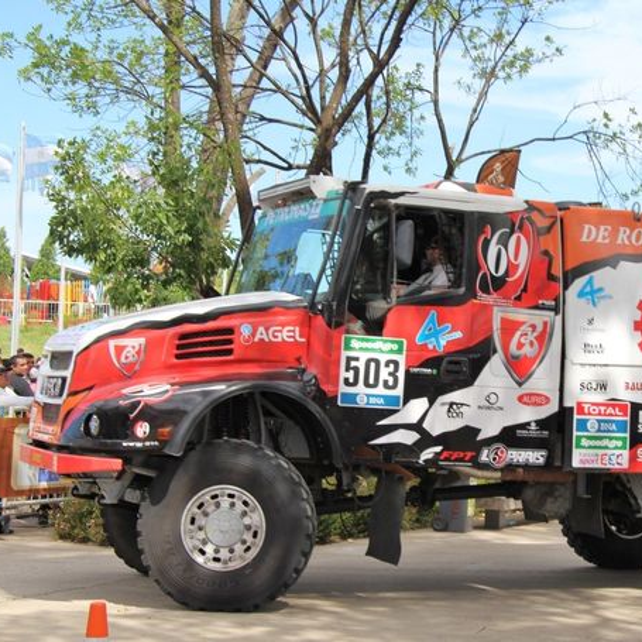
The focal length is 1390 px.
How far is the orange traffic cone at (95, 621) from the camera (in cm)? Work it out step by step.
Edge pixels: (97, 600), (96, 641)
Real size: about 17.9 cm
Size in the image = sqrt((97 - 96)^2 + (641 - 600)^2) = 41 px
Distance from the camera = focal length * real size / size in the image = 1390 * 17.9 / 41 = 606.9 cm
